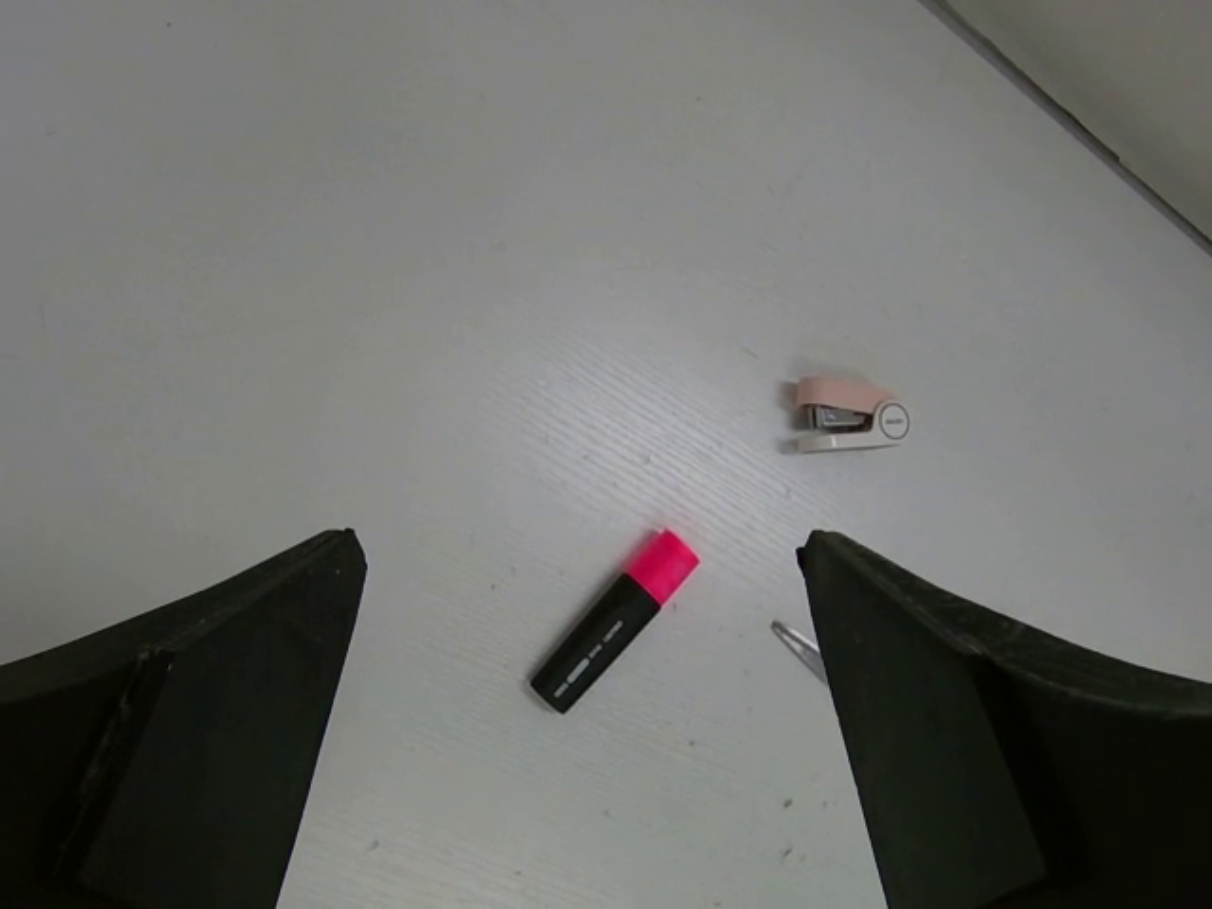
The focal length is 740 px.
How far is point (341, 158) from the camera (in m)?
0.351
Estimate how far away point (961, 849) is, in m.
0.086
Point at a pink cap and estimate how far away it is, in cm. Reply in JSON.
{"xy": [667, 559], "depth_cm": 38.0}
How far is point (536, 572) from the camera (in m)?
0.371
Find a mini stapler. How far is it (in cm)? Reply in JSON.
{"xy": [853, 415], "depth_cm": 41.5}
